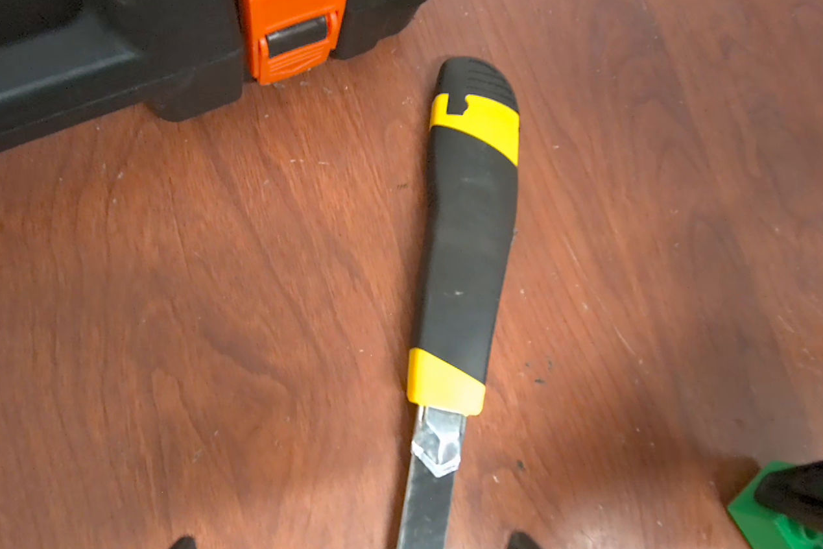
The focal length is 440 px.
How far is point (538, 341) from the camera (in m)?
0.189
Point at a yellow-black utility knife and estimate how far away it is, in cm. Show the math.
Pixel: (475, 117)
Edges: (413, 345), (489, 351)
Span in pixels = sqrt((489 - 413)^2 + (351 - 345)^2) = 76 px
Actual span: about 3.0 cm
Distance from the camera = focal length * actual span / span in pixels = 440 * 3.0 / 76 = 17.4 cm
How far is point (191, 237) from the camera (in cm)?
17.4
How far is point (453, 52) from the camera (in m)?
0.207
